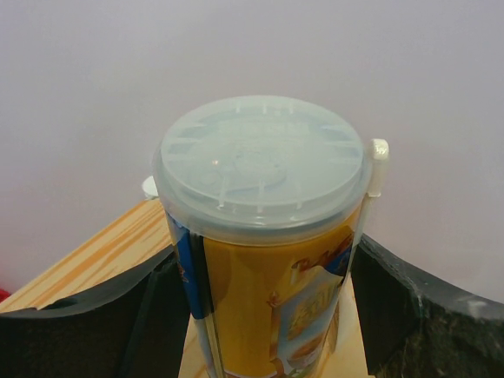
Q: In a straight line, how far is the pull-tab lid from the fingertips?
[1] 6.9 centimetres
[2] 11.2 centimetres
A: 1
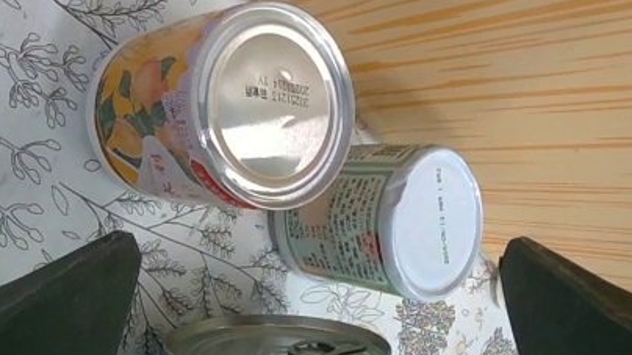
Q: In a straight line, how far is the tall can at (395, 227) from the fingertips?
[1] 8.7 centimetres
[2] 4.2 centimetres
A: 1
